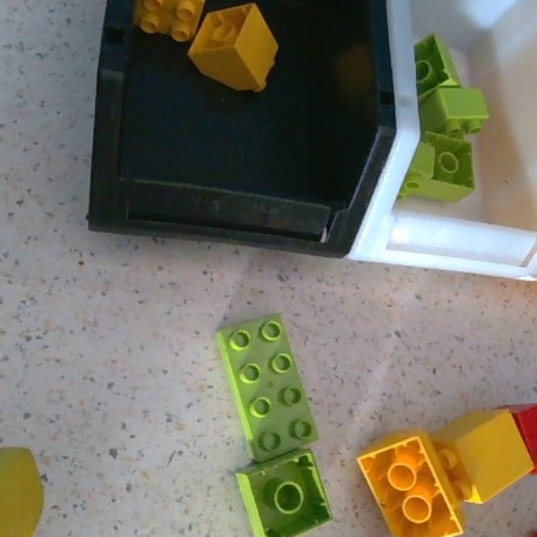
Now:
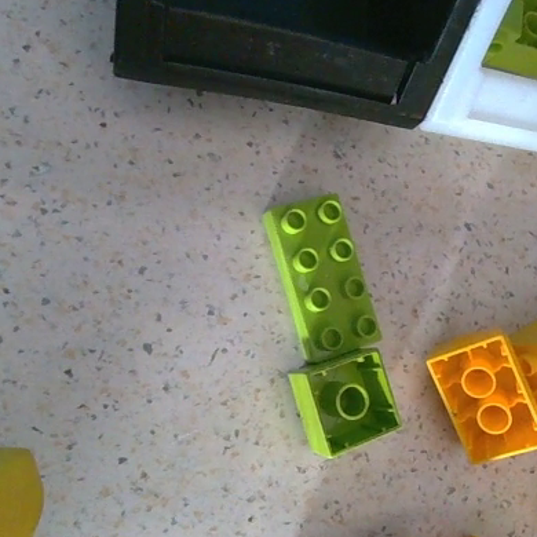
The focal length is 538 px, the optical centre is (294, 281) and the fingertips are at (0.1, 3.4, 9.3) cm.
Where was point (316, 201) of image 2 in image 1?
[259, 322]
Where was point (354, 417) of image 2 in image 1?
[290, 511]
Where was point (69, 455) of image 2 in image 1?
out of view
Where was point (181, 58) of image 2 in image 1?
[143, 215]
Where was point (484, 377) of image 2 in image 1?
[407, 472]
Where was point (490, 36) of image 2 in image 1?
[397, 188]
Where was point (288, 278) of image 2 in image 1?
[236, 389]
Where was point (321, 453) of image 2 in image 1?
out of view
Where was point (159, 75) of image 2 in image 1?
[126, 227]
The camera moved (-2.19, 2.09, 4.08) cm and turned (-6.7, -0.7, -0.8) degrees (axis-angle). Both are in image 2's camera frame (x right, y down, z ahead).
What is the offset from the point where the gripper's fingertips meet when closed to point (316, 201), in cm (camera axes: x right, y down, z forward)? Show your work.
Same point in image 1: (259, 322)
Lens distortion: small
Without the rotation = (259, 322) rotated by (6.7, 0.7, 0.8) degrees = (266, 259)
Shift in y = 259 - 201 = 58 px
Pixels from centre = 259 - 281 = -22 px
Depth = (focal length × move down - pixels from centre × move ahead) / shift = (538 × 2.09 - (-22) × 4.08) / 58 = (1124.42 - (-89.76)) / 58 = 1214.18 / 58 = 20.9 cm
Right of the camera = (x - centre x) × depth / focal length = (316 - 294) × 20.9 / 538 = 0.9 cm
Down from the camera = (y - centre y) × depth / focal length = (201 - 281) × 20.9 / 538 = -3.1 cm
From the fingertips = (right, down, depth) - fingertips = (0.9, -3.1, 20.9) - (0.1, 3.4, 9.3) = (0.8, -6.5, 11.6) cm
Between the fingers? no
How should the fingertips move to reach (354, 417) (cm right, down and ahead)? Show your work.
Same point in image 1: (290, 511)
Lens distortion: small
Without the rotation = (290, 511) rotated by (6.7, 0.7, 0.8) degrees = (294, 440)
Shift in x = 294 - 354 = -60 px
Pixels from centre = 294 - 294 = 0 px
Depth = (focal length × move right - pixels from centre × move ahead) / shift = (538 × (-2.19) - 0 × 4.08) / (-60) = (-1178.22 - 0) / (-60) = -1178.22 / (-60) = 19.6 cm
Right of the camera = (x - centre x) × depth / focal length = (354 - 294) × 19.6 / 538 = 2.2 cm
Down from the camera = (y - centre y) × depth / focal length = (417 - 281) × 19.6 / 538 = 5.0 cm
From the fingertips = (right, down, depth) - fingertips = (2.2, 5.0, 19.6) - (0.1, 3.4, 9.3) = (2.1, 1.6, 10.3) cm
Between the fingers? no
